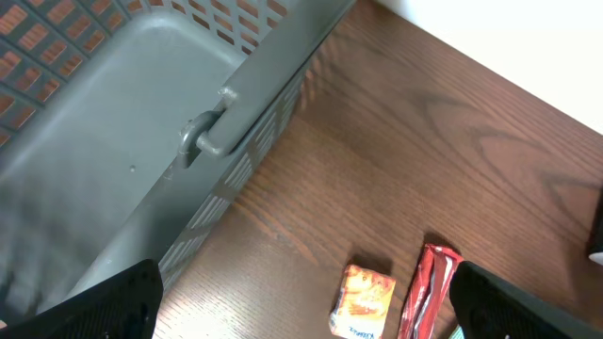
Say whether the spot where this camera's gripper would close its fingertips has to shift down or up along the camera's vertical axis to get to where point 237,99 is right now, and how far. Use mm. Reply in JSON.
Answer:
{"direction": "up", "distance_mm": 68}

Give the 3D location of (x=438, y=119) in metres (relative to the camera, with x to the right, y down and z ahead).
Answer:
(0.178, -0.067, 0.404)

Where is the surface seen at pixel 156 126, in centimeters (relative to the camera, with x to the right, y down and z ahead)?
(-16.1, -4.7, 33.3)

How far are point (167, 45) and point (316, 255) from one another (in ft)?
0.985

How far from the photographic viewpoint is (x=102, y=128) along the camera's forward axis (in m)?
0.326

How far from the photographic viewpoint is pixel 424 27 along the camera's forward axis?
428 millimetres

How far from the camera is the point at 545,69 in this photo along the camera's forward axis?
1.244ft

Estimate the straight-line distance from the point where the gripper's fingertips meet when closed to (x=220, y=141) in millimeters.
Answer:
77

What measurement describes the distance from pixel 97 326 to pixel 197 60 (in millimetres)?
335

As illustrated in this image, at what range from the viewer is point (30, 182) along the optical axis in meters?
0.306

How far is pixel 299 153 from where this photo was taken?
384mm

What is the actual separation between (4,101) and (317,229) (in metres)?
0.334

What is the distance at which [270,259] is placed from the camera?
0.358 m

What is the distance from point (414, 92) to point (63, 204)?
0.428 metres

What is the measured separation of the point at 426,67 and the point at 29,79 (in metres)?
0.451

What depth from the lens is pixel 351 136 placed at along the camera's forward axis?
0.393 metres

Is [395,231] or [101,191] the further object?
[395,231]

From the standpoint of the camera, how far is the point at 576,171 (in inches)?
15.79

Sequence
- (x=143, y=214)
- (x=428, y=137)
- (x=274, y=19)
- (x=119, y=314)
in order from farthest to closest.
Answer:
(x=428, y=137) → (x=274, y=19) → (x=143, y=214) → (x=119, y=314)

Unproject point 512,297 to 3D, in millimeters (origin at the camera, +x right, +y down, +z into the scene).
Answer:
(48, 30, 70)

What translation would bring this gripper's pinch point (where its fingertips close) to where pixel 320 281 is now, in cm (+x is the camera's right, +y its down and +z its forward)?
(2.0, 9.6, 26.1)

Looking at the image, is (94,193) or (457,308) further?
(94,193)

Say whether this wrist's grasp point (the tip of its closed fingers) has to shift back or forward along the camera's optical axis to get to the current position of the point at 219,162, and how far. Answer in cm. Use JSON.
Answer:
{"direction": "forward", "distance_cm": 5.8}

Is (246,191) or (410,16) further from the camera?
(410,16)

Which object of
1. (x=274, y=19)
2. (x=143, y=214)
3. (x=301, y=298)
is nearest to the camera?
(x=143, y=214)

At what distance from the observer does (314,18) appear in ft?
0.554

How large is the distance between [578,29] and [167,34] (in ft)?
1.483
